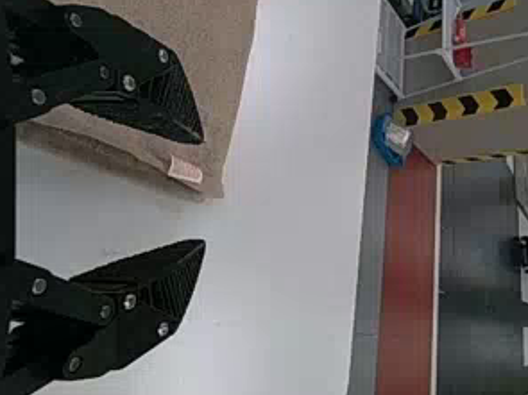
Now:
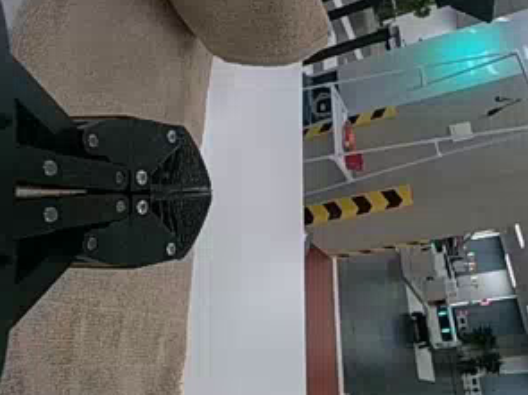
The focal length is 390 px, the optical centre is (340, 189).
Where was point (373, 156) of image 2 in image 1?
[484, 50]
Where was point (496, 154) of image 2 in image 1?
out of view
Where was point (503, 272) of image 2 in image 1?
out of view
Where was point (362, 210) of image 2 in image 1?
[468, 110]
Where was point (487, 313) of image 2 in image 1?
out of view
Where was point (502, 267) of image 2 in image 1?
out of view
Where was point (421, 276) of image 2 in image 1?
out of view
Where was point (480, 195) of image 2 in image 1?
out of view
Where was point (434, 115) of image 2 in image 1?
out of view
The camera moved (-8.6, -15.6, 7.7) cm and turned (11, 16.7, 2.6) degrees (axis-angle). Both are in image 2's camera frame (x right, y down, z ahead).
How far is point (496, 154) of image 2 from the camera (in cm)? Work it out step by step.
Match in image 1: out of view, so can't triangulate
Estimated depth ≈ 224.0 cm
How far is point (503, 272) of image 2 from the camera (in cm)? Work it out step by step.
Match in image 1: out of view, so can't triangulate
Estimated depth ≈ 1166.9 cm
